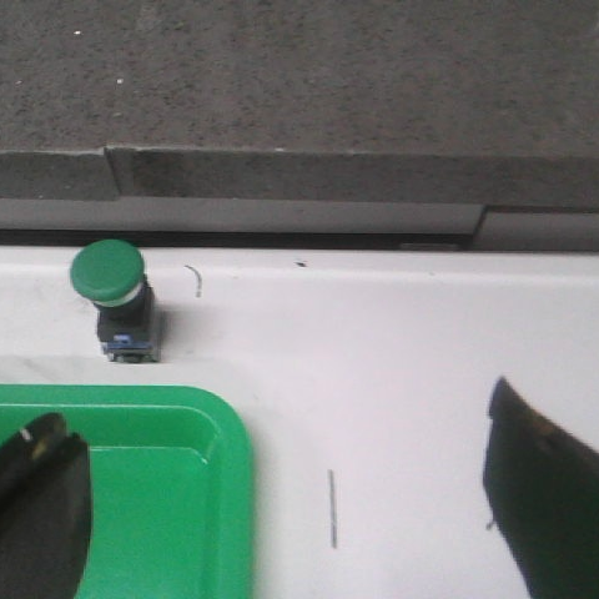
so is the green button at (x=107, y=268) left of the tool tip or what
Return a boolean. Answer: true
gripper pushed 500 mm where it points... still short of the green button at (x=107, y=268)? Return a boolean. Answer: false
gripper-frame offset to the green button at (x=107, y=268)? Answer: left 87 mm, down 31 mm, forward 198 mm
